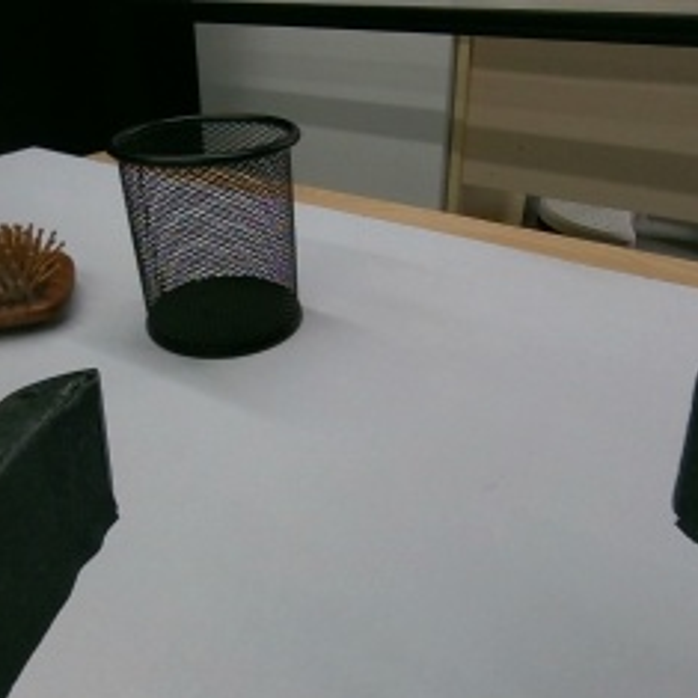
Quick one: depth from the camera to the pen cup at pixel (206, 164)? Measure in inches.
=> 10.7 in
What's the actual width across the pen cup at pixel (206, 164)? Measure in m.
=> 0.076 m
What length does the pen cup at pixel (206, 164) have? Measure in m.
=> 0.125 m
